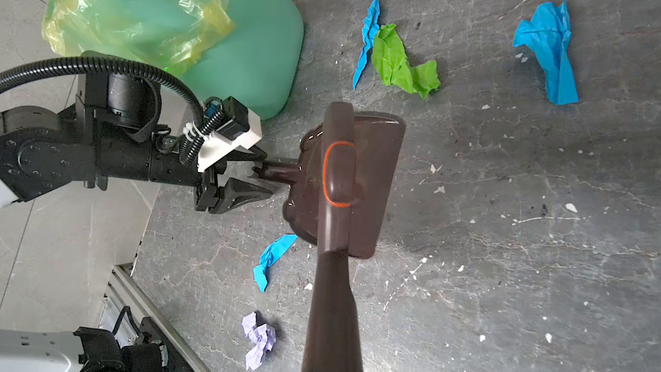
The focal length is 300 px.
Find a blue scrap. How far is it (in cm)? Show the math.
Pixel: (543, 33)
Opposite edges: (538, 6), (549, 100)
Size in the image = √((549 - 538)² + (100 - 6)²) = 95 px
Actual size ≈ 8.6 cm
Distance = focal length × actual size / size in the image = 300 × 8.6 / 95 = 27.2 cm
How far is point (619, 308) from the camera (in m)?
0.228
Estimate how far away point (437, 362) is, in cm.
29.3
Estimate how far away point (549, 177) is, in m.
0.268
